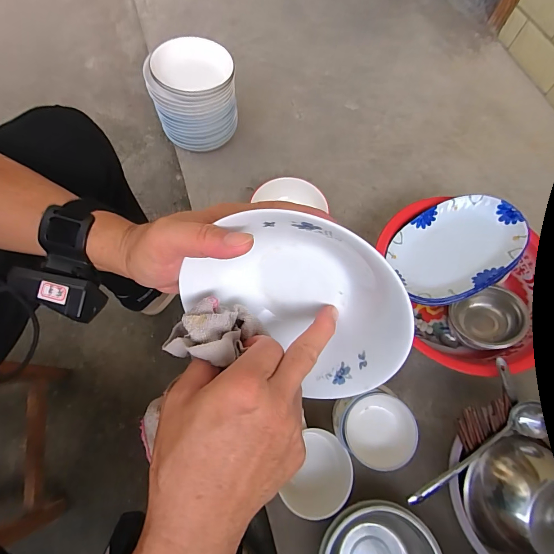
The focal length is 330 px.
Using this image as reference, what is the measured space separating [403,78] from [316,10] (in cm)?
39.9

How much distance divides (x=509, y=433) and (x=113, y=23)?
1.648 metres

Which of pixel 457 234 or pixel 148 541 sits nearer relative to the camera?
pixel 148 541

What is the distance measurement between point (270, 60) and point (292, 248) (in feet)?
3.206

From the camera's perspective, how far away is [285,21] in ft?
3.652

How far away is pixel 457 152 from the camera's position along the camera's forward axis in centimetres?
92.8

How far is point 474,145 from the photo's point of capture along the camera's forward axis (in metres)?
0.937

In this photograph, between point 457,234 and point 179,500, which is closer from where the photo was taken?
point 179,500

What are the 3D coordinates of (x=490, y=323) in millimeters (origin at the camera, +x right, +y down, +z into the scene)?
(433, 95, 680)

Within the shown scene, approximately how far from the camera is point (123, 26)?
1.186 m

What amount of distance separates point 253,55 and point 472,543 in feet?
4.125

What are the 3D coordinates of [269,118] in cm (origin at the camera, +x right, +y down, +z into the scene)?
(-2.2, -46.7, 98.6)

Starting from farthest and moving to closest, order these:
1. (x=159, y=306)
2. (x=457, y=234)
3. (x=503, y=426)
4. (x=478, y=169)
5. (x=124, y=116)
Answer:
(x=124, y=116)
(x=478, y=169)
(x=159, y=306)
(x=457, y=234)
(x=503, y=426)

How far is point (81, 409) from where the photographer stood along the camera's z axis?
735mm

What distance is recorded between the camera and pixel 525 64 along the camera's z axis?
105.0 centimetres

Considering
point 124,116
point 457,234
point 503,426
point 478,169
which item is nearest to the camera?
point 503,426

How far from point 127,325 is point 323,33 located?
1.085 meters

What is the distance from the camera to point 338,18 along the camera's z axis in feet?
3.647

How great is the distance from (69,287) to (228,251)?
14.9 cm

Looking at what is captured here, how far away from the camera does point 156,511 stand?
0.190m

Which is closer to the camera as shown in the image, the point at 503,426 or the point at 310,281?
the point at 310,281

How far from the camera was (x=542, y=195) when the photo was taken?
2.860ft

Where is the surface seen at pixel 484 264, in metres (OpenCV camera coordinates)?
(0.403, -0.025, 0.651)
